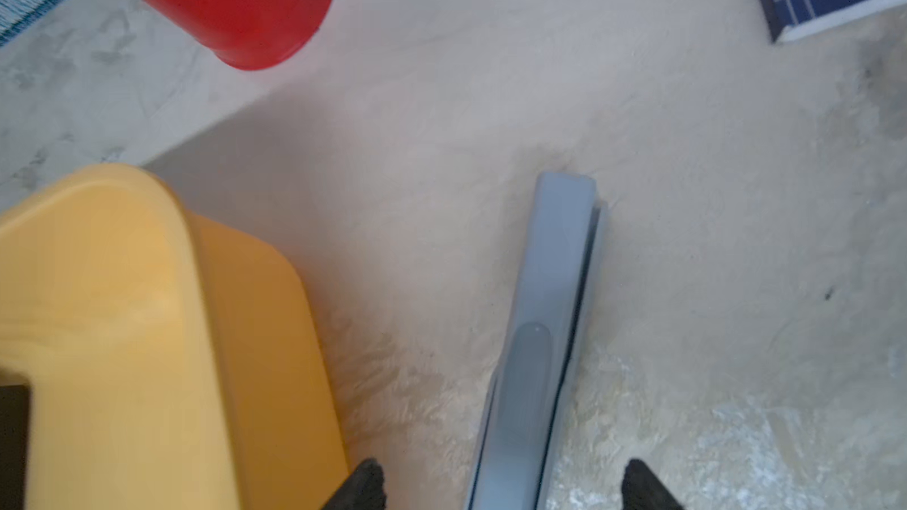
Query: Locate the grey stapler with one point.
Result: (544, 291)
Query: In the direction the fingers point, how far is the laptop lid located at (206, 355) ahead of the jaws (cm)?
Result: I don't see any laptop lid in this image.
